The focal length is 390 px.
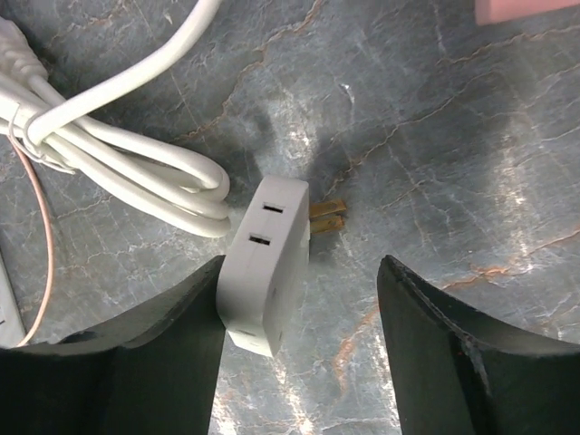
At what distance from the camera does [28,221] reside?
257 mm

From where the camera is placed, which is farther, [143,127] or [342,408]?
[342,408]

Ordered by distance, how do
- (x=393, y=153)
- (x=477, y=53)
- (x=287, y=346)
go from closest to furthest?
(x=477, y=53) → (x=393, y=153) → (x=287, y=346)

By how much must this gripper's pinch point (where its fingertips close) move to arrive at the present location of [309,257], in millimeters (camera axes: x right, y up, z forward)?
(4, -2, 41)

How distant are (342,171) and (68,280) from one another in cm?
20.8

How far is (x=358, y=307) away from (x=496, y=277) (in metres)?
0.065

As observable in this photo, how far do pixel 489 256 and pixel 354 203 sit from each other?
60 mm

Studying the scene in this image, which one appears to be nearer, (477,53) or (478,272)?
(477,53)

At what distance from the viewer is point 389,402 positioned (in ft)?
0.693

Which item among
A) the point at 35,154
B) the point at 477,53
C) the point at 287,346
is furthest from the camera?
the point at 287,346

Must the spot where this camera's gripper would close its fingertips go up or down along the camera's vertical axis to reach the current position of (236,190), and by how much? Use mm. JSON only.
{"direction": "up", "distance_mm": 30}

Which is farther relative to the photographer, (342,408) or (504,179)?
(342,408)

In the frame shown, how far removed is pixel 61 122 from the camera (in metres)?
0.160

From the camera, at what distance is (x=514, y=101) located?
13.2 cm

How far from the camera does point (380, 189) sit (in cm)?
16.3

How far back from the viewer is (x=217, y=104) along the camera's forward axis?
17.4 cm

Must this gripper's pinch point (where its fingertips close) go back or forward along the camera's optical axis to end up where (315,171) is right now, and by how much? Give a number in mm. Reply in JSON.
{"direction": "forward", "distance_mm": 21}

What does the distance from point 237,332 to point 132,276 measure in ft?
0.456

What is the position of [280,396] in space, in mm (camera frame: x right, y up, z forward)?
(-6, -110, 241)

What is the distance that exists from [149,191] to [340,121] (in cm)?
8.2

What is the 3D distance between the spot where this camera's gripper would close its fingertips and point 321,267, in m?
0.043

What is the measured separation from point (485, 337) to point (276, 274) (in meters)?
0.067

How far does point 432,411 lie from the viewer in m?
0.083

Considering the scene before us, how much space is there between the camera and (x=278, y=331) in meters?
0.142

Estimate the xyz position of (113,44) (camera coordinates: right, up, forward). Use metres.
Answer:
(-0.079, 0.078, 0.180)

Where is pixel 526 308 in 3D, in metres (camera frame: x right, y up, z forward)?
(0.101, -0.039, 0.161)

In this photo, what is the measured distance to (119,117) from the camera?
0.196 m
